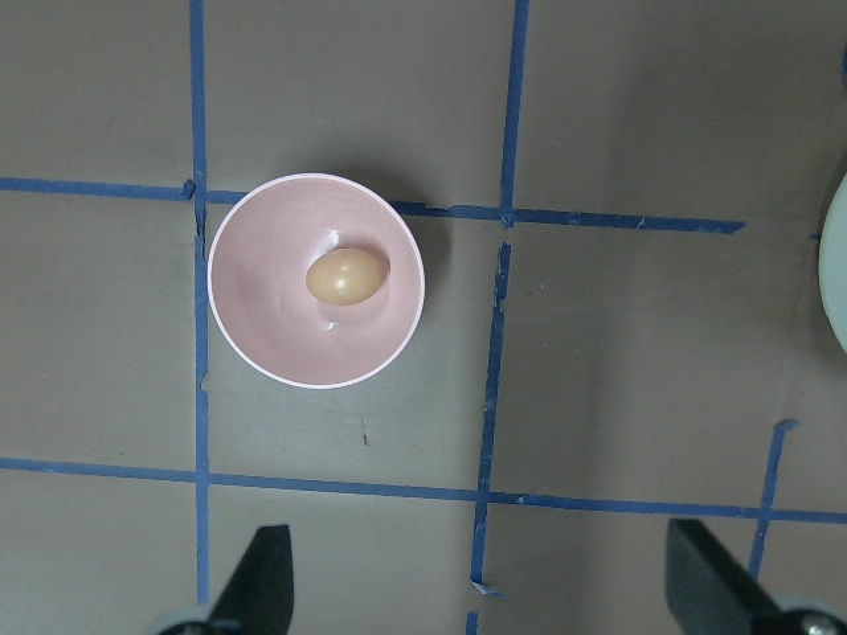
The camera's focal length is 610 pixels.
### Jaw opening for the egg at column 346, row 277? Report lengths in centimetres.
5.1 centimetres

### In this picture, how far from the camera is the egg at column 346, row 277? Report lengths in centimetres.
45.6 centimetres

